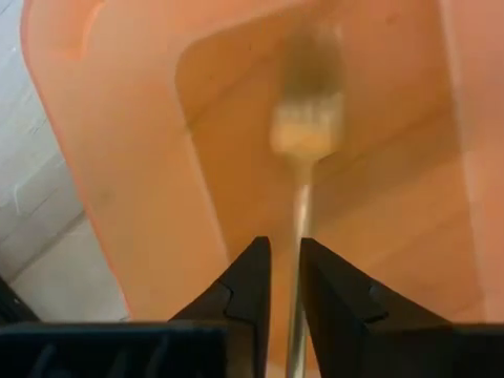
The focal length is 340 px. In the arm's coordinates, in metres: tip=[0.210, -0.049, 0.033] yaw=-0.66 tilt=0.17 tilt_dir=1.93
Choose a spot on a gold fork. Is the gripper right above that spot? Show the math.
Gold fork: pixel (306, 158)
Where the gripper would land: (291, 209)
Error right in the picture ≈ 0.006 m
Error up in the picture ≈ 0.023 m
Picture right, in the arm's axes = (cos(yaw), sin(yaw)) = (cos(-0.66), sin(-0.66)) = (0.790, -0.613)
Picture up, in the arm's axes = (-sin(yaw), cos(yaw)) = (0.613, 0.790)
Move = error right × picture right + error up × picture up = 0.006 × (0.790, -0.613) + 0.023 × (0.613, 0.790) = (0.019, 0.014) m
New position = tip + move = (0.210, -0.049) + (0.019, 0.014) = (0.229, -0.035) m
Distance to move = √(0.019² + 0.014²) = 0.024 m
Lined up (within 0.02 m)? 0.024 ≥ 0.02, so no
